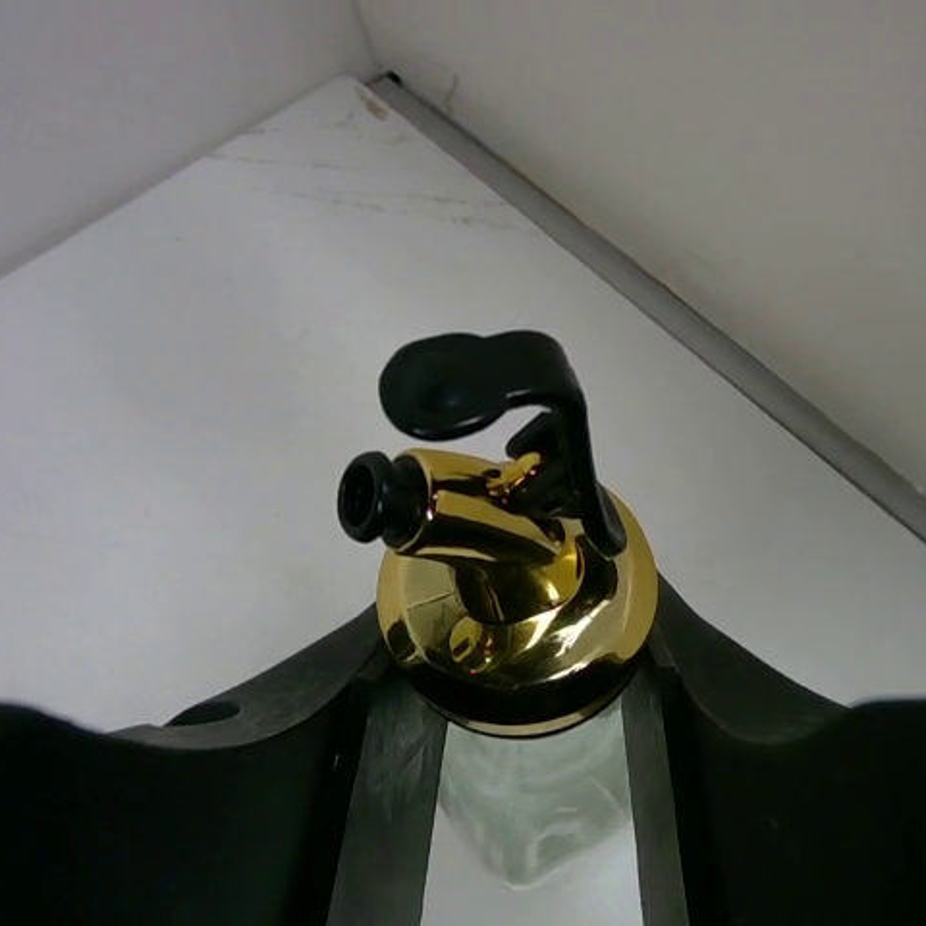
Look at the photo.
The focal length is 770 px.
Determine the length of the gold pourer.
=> around 0.055 m
